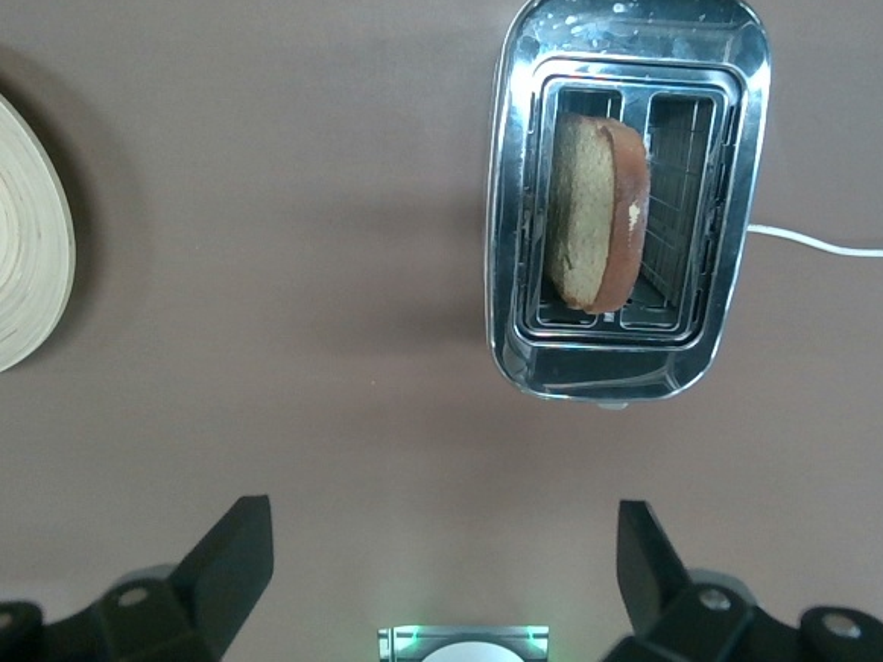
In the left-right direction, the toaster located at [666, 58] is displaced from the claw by 0.108 meters right.
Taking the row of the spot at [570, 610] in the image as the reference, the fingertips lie above it.
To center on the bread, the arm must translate right.
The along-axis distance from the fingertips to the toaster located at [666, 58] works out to 0.172 meters.
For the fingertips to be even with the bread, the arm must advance 0.155 meters.
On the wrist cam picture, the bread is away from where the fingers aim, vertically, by 0.111 meters up.
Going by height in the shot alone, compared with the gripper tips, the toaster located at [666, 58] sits higher.
